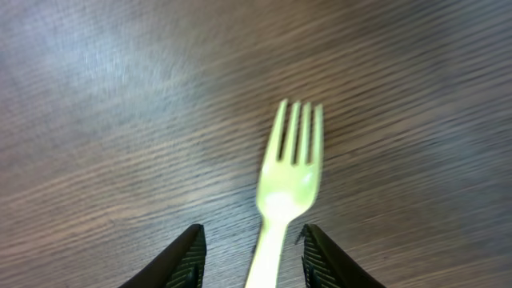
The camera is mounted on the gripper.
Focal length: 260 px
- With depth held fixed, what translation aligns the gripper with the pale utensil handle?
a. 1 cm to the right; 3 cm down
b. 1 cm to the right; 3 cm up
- a
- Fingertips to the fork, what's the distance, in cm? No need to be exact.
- 3 cm.
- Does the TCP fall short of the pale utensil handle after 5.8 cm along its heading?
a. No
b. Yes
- a
